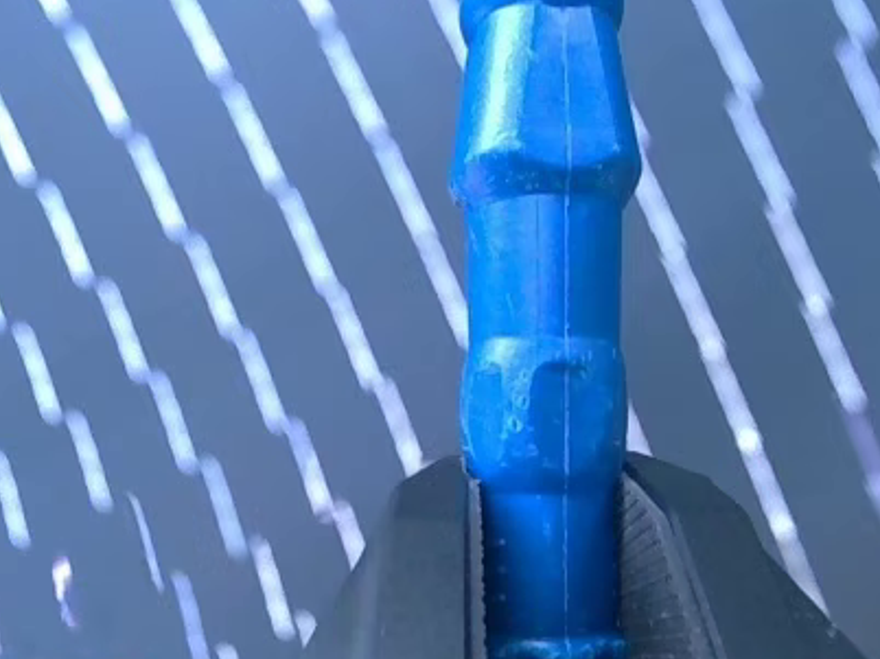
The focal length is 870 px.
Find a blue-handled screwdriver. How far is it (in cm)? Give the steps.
Position in the image: (543, 290)
Edges: (459, 413), (624, 418)
Span in the image = √((624 - 459)² + (418 - 413)²) = 165 px
Actual span ≈ 1.8 cm
Depth = focal length · actual span / span in the image = 870 · 1.8 / 165 = 9.5 cm
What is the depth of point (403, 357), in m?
0.170
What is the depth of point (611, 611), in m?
0.090
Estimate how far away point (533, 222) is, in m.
0.091
